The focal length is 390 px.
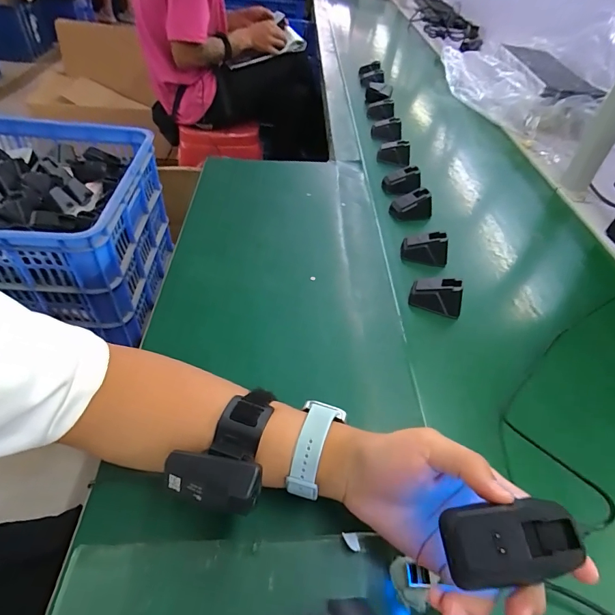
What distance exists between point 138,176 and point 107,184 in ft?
0.248

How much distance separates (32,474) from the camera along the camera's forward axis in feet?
3.166

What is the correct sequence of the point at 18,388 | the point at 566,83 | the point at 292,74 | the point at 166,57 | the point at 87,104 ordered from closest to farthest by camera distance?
1. the point at 18,388
2. the point at 566,83
3. the point at 166,57
4. the point at 292,74
5. the point at 87,104

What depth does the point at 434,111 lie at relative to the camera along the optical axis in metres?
1.282

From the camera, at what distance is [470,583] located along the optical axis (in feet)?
0.660

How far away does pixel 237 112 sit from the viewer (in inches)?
65.94

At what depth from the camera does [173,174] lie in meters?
1.120

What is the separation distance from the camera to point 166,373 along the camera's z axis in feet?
1.090

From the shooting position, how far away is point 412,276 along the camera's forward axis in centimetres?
54.8

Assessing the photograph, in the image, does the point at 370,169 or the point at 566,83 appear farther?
the point at 566,83

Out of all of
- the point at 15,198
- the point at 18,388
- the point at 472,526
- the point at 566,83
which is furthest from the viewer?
the point at 566,83

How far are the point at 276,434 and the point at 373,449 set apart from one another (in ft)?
0.259

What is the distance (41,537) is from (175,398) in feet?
0.896

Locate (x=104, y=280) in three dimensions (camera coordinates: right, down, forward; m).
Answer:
(-0.343, -0.044, 0.687)

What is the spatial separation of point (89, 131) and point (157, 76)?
55.6 centimetres

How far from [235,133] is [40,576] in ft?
4.504

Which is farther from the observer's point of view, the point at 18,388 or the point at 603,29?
the point at 603,29

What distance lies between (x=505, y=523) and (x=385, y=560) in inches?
4.97

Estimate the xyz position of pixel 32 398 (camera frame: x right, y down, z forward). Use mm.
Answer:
(-176, 59, 258)

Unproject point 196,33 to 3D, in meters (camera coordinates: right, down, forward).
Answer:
(-0.326, -0.808, 1.232)

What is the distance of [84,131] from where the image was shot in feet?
2.968

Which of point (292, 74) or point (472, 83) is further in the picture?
point (292, 74)

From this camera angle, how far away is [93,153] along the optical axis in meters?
0.886
